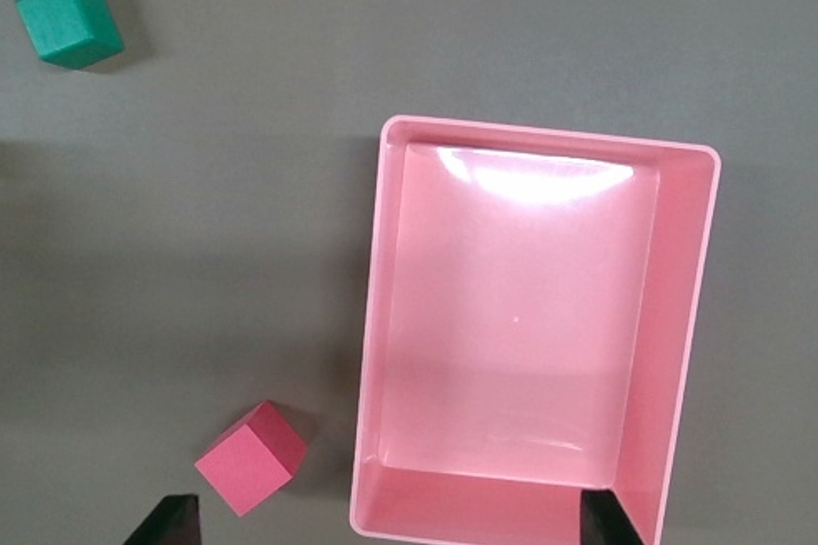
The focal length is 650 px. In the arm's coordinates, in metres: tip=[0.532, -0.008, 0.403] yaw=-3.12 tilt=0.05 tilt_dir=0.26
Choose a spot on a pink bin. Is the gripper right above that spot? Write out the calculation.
Pink bin: pixel (680, 330)
Where the gripper would land: (441, 275)
Offset right in the picture ~ 0.182 m
Offset up in the picture ~ -0.031 m
Picture right, in the arm's axes = (cos(yaw), sin(yaw)) = (cos(-3.12), sin(-3.12)) = (-1.000, -0.022)
Picture up, in the arm's axes = (-sin(yaw), cos(yaw)) = (0.022, -1.000)
Move = offset right * picture right + offset up * picture up = 0.182 * (-1.000, -0.022) + (-0.031) * (0.022, -1.000) = (-0.183, 0.027) m
Goal = tip + move = (0.532, -0.008) + (-0.183, 0.027) = (0.349, 0.019) m
Length of the move = sqrt((-0.183)**2 + 0.027**2) = 0.185 m
Lined up (within 0.02 m)? 0.185 >= 0.02, so no
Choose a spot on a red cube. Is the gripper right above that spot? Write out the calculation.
Red cube: pixel (250, 459)
Where the gripper would land: (441, 275)
Offset right in the picture ~ -0.158 m
Offset up in the picture ~ -0.146 m
Picture right, in the arm's axes = (cos(yaw), sin(yaw)) = (cos(-3.12), sin(-3.12)) = (-1.000, -0.022)
Picture up, in the arm's axes = (-sin(yaw), cos(yaw)) = (0.022, -1.000)
Move = offset right * picture right + offset up * picture up = -0.158 * (-1.000, -0.022) + (-0.146) * (0.022, -1.000) = (0.155, 0.149) m
Goal = tip + move = (0.532, -0.008) + (0.155, 0.149) = (0.687, 0.141) m
Length of the move = sqrt(0.155**2 + 0.149**2) = 0.215 m
Lined up (within 0.02 m)? 0.215 >= 0.02, so no
